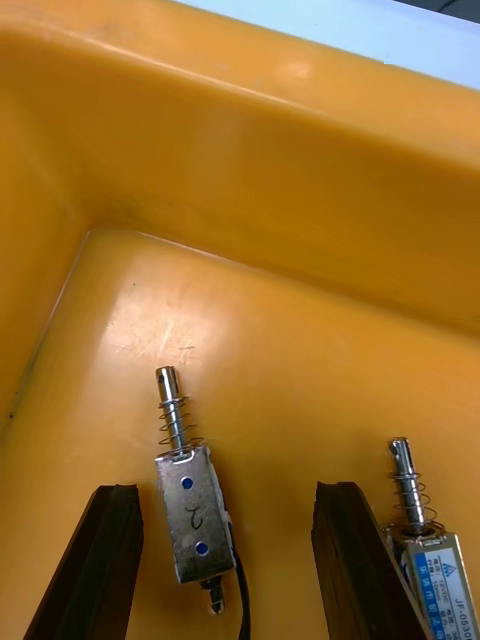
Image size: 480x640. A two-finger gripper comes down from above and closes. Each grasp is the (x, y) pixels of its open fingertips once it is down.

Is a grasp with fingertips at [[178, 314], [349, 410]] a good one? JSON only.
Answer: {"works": false, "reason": "misses"}

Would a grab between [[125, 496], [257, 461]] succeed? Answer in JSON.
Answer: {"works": true}

